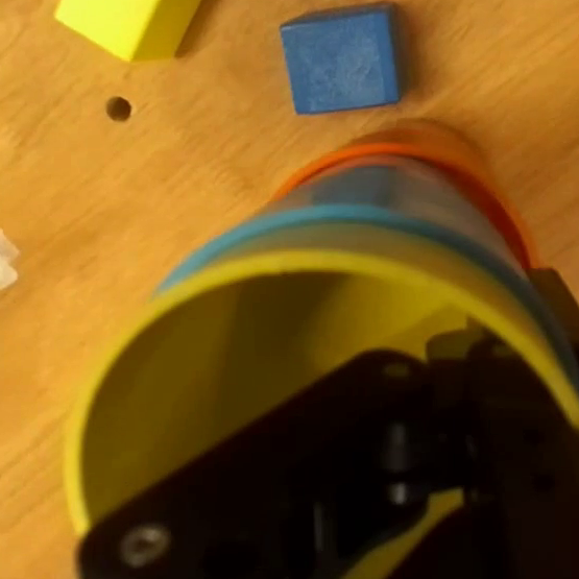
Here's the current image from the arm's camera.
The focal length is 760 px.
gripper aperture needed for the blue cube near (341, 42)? 3.5 cm
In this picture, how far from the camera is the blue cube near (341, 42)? 23.5 cm
